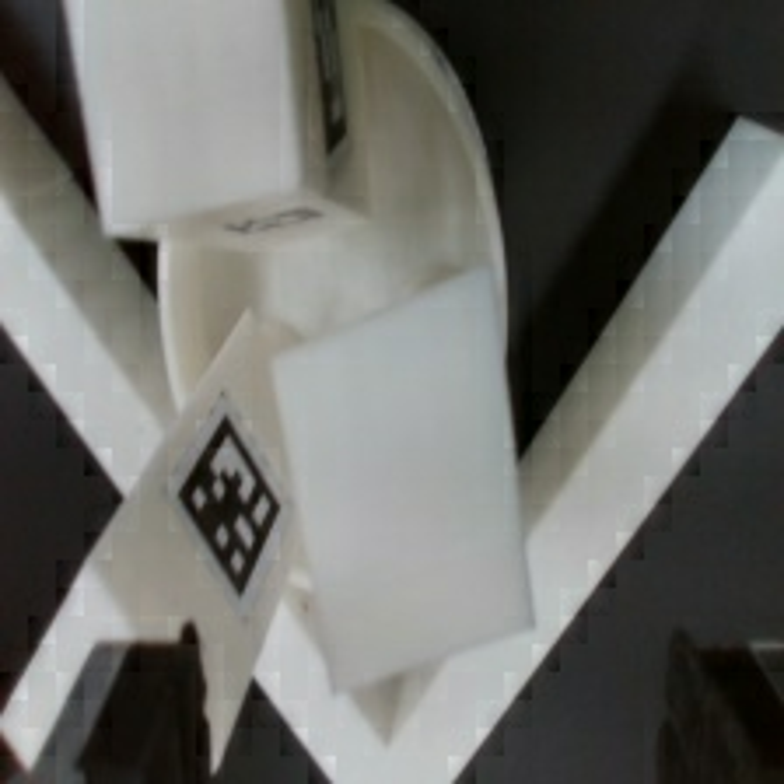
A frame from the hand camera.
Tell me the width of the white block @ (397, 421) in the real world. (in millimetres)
~34 millimetres
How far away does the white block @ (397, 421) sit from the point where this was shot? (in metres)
~0.086 metres
